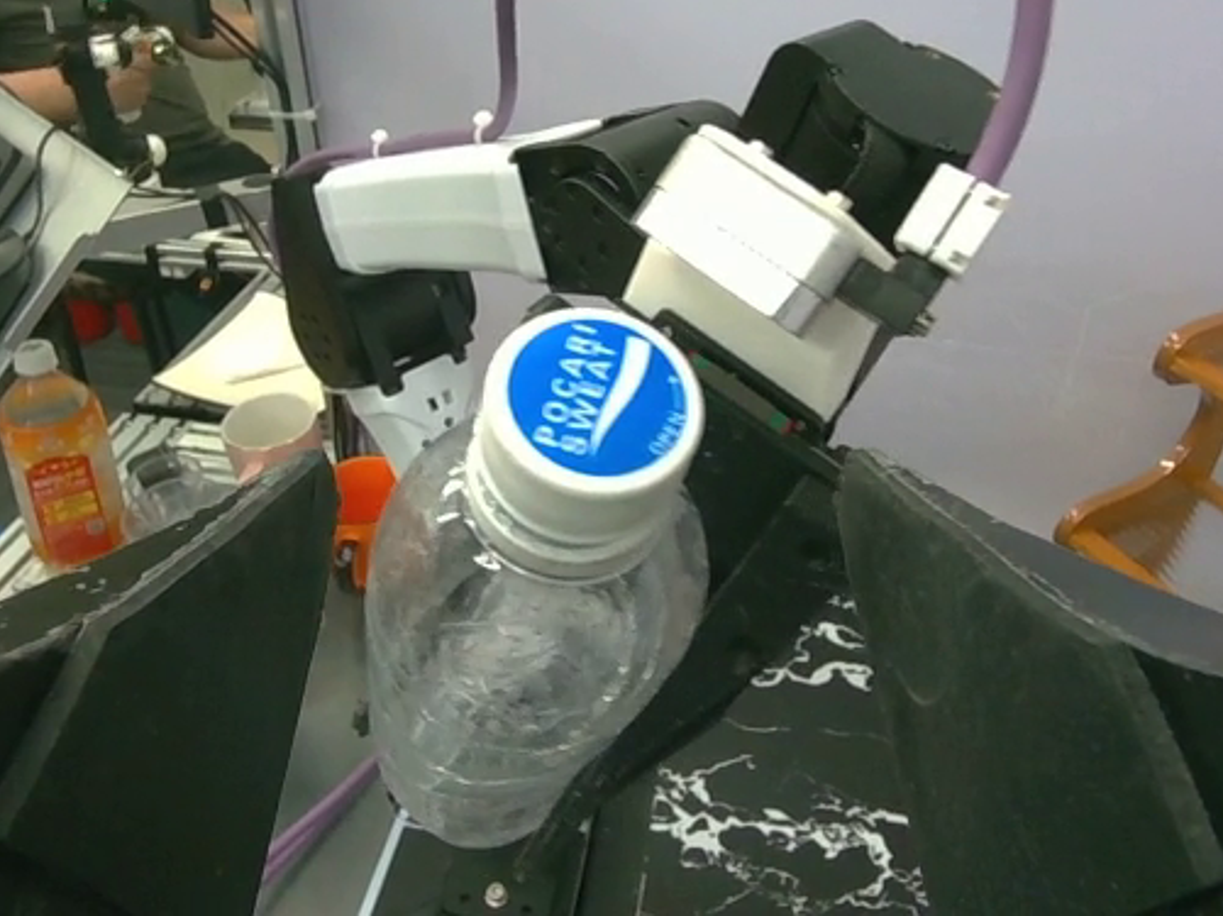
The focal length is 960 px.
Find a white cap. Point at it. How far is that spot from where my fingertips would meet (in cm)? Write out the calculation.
Where the fingertips would meet: at (579, 465), depth ≈ 14.9 cm
White cap: at (589, 426), depth ≈ 12.1 cm
Forward = object depth − fingertip depth = 12.1 − 14.9 = -2.8 cm
Right of the fingertips ≈ 0.2 cm
Down from the fingertips ≈ -0.8 cm
Straight-line distance = √(forward² + right² + down²) = √((-2.8)² + 0.2² + (-0.8)²) = 2.9 cm
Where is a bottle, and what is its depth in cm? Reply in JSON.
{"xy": [52, 426], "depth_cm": 77.8}
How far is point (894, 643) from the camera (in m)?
0.120
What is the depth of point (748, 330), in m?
0.227
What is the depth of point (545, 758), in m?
0.183
